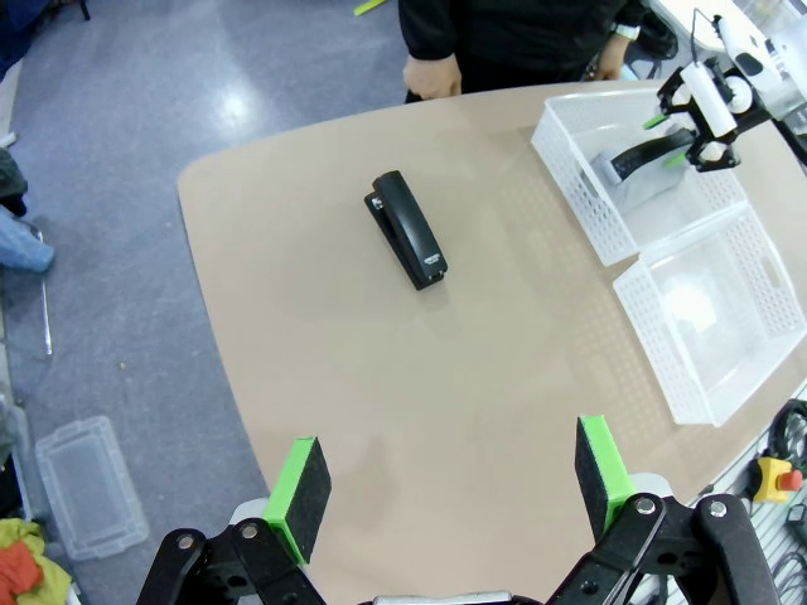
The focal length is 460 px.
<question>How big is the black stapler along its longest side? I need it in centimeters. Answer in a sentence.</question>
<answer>The estimated length of the black stapler is 11.7 cm.</answer>
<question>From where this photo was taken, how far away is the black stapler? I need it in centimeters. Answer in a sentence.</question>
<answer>The black stapler sits 43.6 cm from the camera.</answer>
